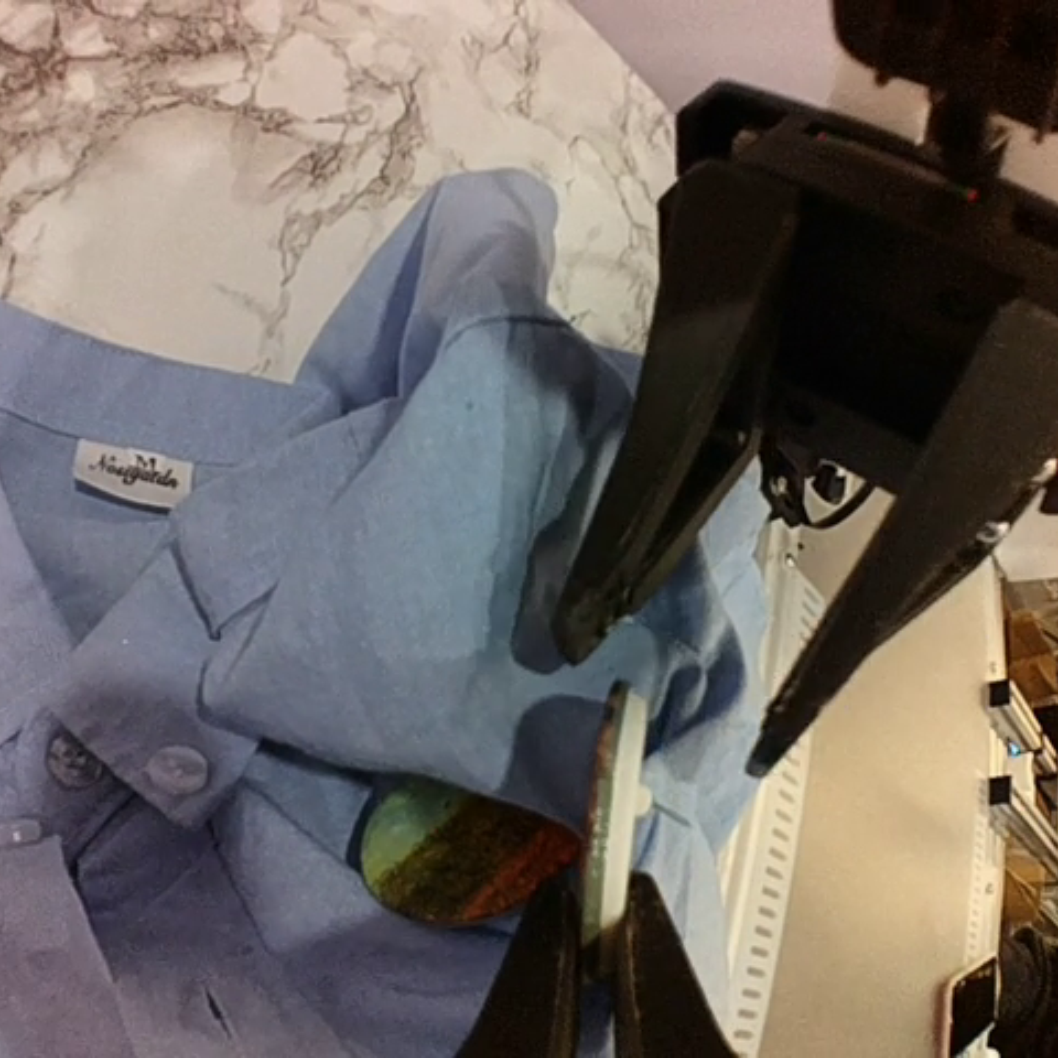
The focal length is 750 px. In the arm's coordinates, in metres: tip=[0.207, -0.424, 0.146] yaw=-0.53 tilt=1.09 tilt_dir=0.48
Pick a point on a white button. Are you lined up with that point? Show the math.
White button: at (179, 770)
Spot straight below the gripper: (502, 896)
Offset right in the image ≈ -0.037 m
Offset up in the image ≈ 0.016 m
Image right, in the arm's axes = (cos(yaw), sin(yaw)) = (cos(-0.53), sin(-0.53)) = (0.863, -0.506)
Image up, in the arm's axes = (-sin(yaw), cos(yaw)) = (0.506, 0.863)
Move = offset right × image right + offset up × image up = -0.037 × (0.863, -0.506) + 0.016 × (0.506, 0.863) = (-0.024, 0.033) m
Goal = tip + move = (0.207, -0.424) + (-0.024, 0.033) = (0.183, -0.391) m
Length of the move = √((-0.024)² + 0.033²) = 0.041 m
Lined up (within 0.02 m)? 0.041 ≥ 0.02, so no
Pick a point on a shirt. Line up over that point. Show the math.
Shirt: at (153, 706)
Spot straight below the gripper: (502, 896)
Offset right in the image ≈ -0.042 m
Offset up in the image ≈ 0.029 m
Image right, in the arm's axes = (cos(yaw), sin(yaw)) = (cos(-0.53), sin(-0.53)) = (0.863, -0.506)
Image up, in the arm's axes = (-sin(yaw), cos(yaw)) = (0.506, 0.863)
Move = offset right × image right + offset up × image up = -0.042 × (0.863, -0.506) + 0.029 × (0.506, 0.863) = (-0.022, 0.046) m
Goal = tip + move = (0.207, -0.424) + (-0.022, 0.046) = (0.185, -0.378) m
Length of the move = √((-0.022)² + 0.046²) = 0.051 m
Already lined up (within 0.02 m)? 0.051 ≥ 0.02, so no
